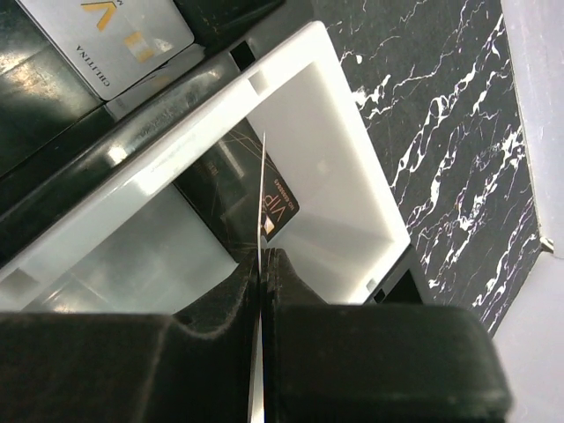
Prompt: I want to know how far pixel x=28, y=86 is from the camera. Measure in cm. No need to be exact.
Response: 14 centimetres.

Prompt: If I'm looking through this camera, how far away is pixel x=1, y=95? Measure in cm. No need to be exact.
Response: 13 centimetres.

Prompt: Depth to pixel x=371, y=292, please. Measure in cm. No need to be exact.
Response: 17 centimetres.

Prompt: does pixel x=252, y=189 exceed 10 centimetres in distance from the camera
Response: Yes.

